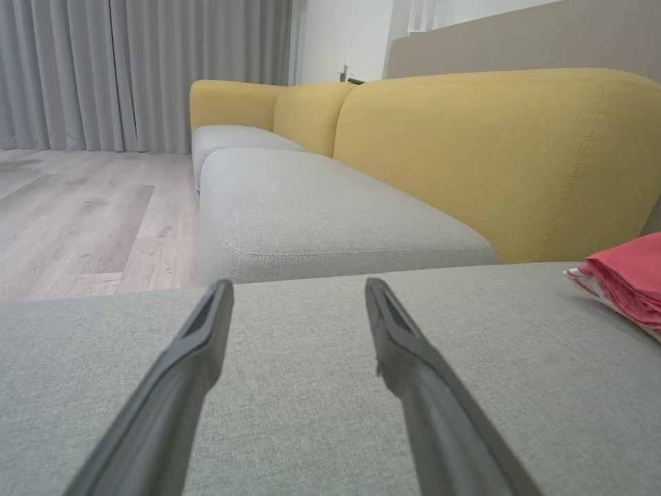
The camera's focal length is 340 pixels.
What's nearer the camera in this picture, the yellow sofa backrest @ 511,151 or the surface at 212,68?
the yellow sofa backrest @ 511,151
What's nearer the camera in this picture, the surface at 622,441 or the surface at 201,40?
the surface at 622,441
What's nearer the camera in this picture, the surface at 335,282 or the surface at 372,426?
the surface at 372,426
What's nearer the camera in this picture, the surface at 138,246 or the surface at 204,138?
the surface at 138,246
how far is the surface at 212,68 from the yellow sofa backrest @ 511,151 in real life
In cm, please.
319.2 cm
